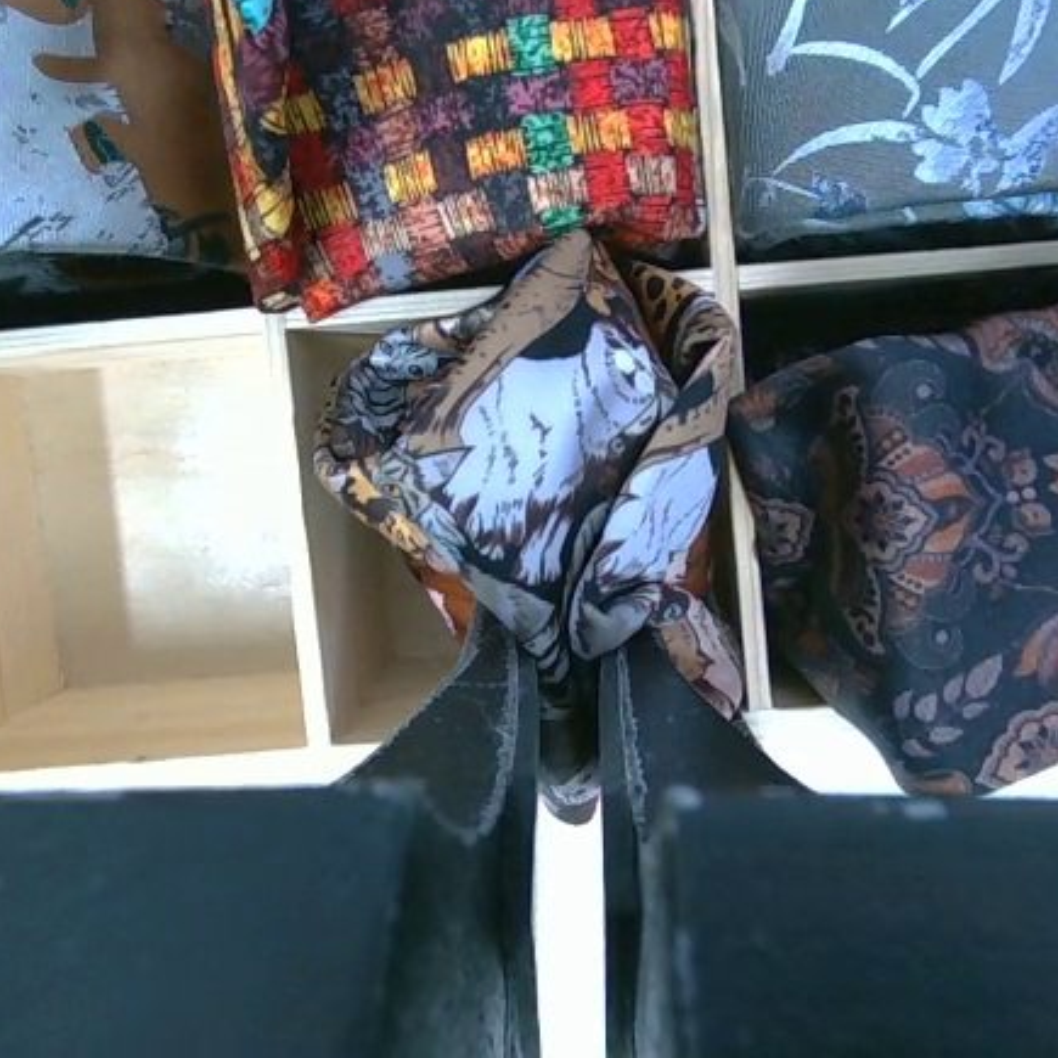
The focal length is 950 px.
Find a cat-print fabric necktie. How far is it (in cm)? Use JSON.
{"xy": [526, 439], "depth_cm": 11.6}
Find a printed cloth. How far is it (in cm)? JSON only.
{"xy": [952, 59], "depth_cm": 12.8}
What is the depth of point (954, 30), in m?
0.128
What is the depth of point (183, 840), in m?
0.033
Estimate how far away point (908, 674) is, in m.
0.140
